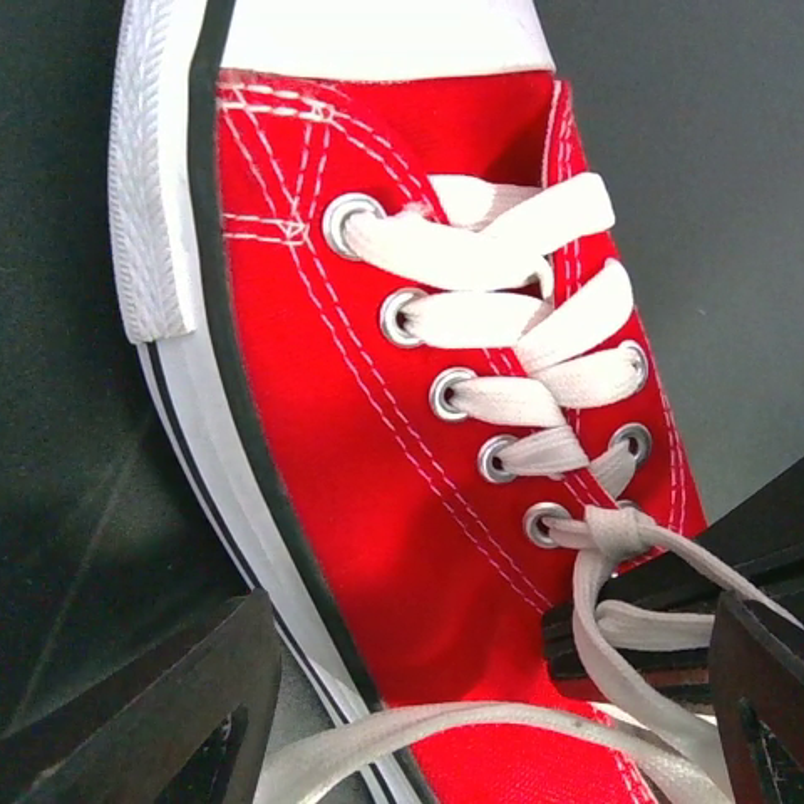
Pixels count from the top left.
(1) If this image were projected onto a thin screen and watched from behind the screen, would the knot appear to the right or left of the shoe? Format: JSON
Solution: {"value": "left"}
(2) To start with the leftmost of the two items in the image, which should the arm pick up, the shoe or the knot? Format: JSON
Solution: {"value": "the shoe"}
